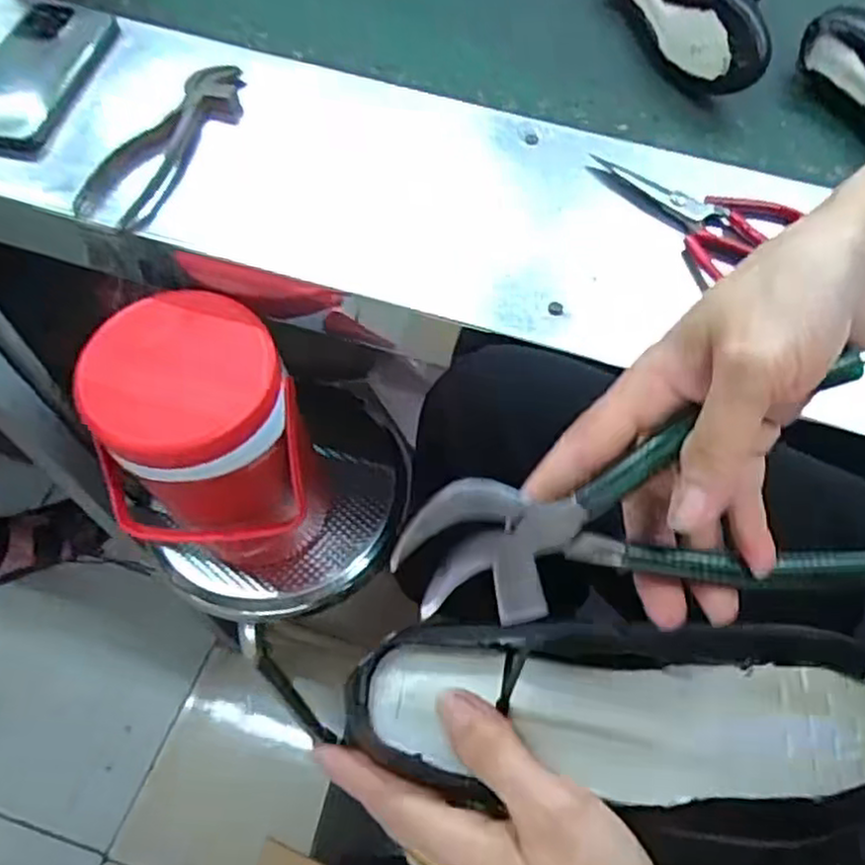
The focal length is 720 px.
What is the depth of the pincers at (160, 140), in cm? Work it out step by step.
Endpoints: (233, 65), (89, 222)
Actual size ≈ 17.2 cm
Size in pixels = √((233 − 89)² + (222 − 65)²) = 213 px
Distance from the camera = focal length × actual size / size in pixels = 720 × 17.2 / 213 = 58.1 cm
